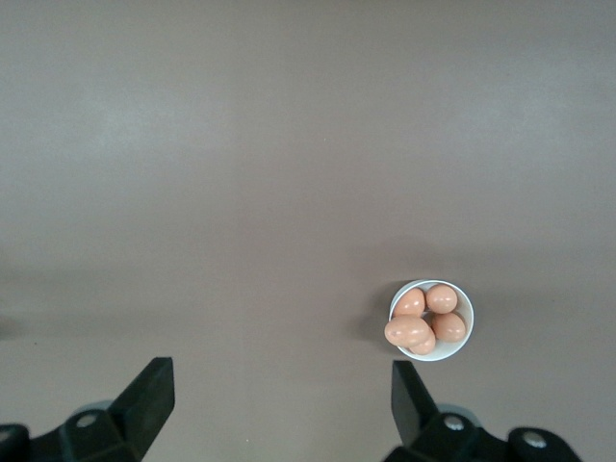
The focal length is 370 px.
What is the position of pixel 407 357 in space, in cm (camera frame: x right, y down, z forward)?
(15.0, 19.3, 57.3)

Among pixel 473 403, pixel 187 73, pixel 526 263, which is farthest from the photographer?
pixel 473 403

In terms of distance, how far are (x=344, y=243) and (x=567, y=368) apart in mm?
405

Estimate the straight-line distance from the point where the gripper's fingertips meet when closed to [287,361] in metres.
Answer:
0.433

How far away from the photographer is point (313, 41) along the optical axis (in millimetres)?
499

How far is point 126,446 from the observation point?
9.3cm

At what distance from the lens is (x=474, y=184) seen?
0.532 m

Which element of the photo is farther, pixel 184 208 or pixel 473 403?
pixel 473 403

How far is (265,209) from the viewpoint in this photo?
0.535 meters

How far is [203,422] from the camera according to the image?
0.588 metres

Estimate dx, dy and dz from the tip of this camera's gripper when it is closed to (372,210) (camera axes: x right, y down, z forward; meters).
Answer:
(0.101, -0.092, 0.373)

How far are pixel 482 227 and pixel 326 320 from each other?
0.268 metres

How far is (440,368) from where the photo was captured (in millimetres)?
576

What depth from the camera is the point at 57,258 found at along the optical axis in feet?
1.785

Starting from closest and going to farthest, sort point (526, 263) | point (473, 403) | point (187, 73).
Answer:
point (187, 73), point (526, 263), point (473, 403)

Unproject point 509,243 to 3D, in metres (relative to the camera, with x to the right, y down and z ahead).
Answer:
(0.294, 0.015, 0.546)

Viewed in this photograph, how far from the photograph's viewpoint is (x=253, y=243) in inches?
21.38

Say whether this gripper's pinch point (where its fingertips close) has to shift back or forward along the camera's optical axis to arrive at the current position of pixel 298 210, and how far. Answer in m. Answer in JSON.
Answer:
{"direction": "forward", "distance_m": 0.372}

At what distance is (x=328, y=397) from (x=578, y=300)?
1.348 feet

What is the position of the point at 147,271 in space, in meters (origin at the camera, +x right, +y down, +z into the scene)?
(-0.240, 0.058, 0.549)

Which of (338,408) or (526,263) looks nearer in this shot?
(526,263)

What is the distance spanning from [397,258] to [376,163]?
142 mm

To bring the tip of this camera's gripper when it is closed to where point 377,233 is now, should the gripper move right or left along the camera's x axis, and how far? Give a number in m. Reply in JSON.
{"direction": "right", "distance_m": 0.109}

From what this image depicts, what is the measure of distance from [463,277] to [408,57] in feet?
1.063

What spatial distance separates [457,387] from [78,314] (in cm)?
59.5

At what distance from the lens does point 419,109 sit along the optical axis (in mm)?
515
